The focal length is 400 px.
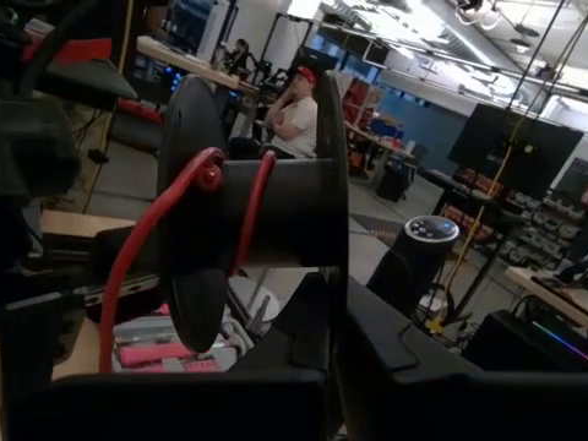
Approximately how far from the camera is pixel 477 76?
16.264 feet

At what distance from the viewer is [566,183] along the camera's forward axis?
454.0cm

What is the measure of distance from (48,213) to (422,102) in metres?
5.23

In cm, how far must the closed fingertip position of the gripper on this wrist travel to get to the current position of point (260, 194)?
3.3

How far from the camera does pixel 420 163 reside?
17.351 ft

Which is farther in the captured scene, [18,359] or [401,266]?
[401,266]

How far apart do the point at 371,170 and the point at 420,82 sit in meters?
1.30

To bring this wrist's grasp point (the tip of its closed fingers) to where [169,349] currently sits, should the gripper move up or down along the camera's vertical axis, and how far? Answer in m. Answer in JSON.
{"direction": "down", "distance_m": 0.149}

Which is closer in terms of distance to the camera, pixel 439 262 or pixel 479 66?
pixel 439 262

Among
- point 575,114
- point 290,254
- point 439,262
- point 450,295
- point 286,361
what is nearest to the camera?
point 286,361

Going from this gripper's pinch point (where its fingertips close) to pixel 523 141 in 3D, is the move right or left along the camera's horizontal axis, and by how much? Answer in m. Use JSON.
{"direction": "right", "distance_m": 1.275}

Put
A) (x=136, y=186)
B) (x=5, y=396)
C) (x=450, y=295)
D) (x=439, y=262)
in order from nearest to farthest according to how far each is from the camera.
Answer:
(x=5, y=396)
(x=439, y=262)
(x=450, y=295)
(x=136, y=186)

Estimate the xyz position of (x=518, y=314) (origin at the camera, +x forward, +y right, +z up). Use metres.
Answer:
(2.114, 1.200, -0.501)

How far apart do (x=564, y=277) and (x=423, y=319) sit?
827mm

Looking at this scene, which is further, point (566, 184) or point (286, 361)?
point (566, 184)

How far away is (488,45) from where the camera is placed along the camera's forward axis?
4801 millimetres

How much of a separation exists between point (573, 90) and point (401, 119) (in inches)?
76.50

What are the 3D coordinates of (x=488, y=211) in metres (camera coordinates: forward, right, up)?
(2.407, 1.176, 0.055)

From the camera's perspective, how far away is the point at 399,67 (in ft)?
17.11

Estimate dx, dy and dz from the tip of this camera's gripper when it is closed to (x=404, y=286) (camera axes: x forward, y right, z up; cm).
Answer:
(85.6, 25.9, -14.0)

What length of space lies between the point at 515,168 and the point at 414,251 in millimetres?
1705

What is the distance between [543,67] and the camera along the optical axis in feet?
14.96

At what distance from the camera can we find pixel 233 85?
245.4 centimetres

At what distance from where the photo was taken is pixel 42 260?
0.57 metres

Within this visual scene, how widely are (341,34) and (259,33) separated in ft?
3.66

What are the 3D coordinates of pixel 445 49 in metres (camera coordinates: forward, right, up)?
(5.035, 1.919, 2.165)

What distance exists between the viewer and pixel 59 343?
0.508ft
